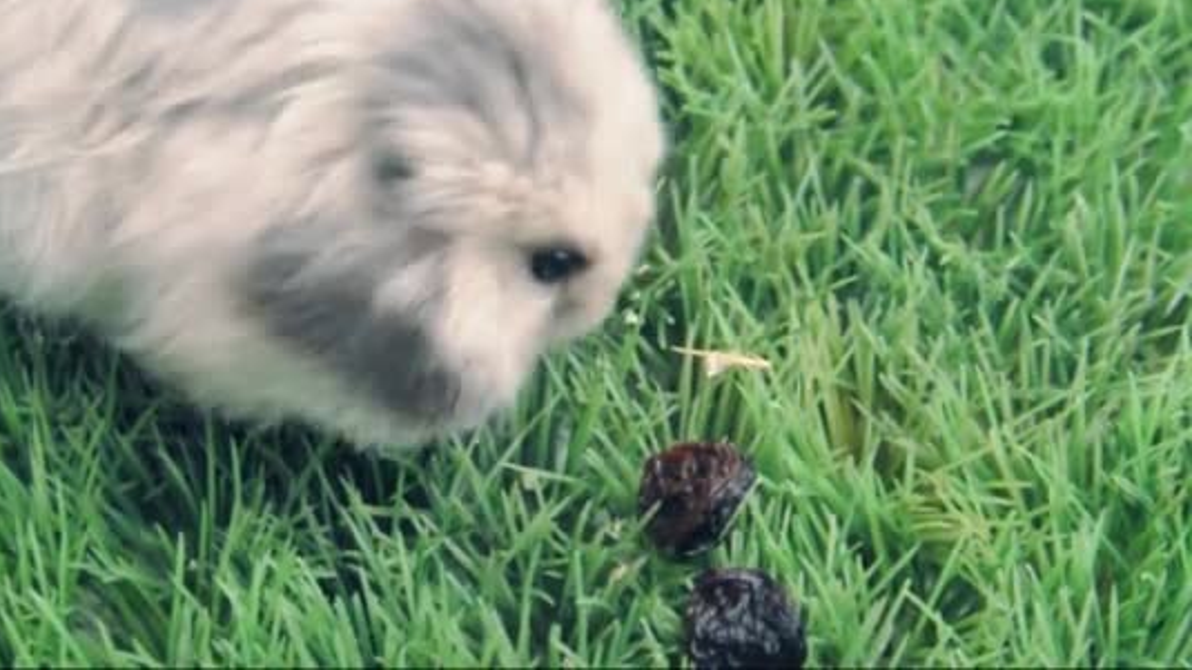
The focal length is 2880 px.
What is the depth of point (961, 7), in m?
0.303
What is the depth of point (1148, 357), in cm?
27.7
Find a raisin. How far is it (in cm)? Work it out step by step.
Location: (694, 495)
Endpoints: (653, 542), (734, 448)
Size in the image = sqrt((734 - 653)^2 + (542 - 448)^2) = 124 px
Physical size ≈ 1.1 cm
Distance from the camera = focal length * physical size / size in the image = 2880 * 1.1 / 124 = 25.5 cm
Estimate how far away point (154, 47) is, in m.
0.238
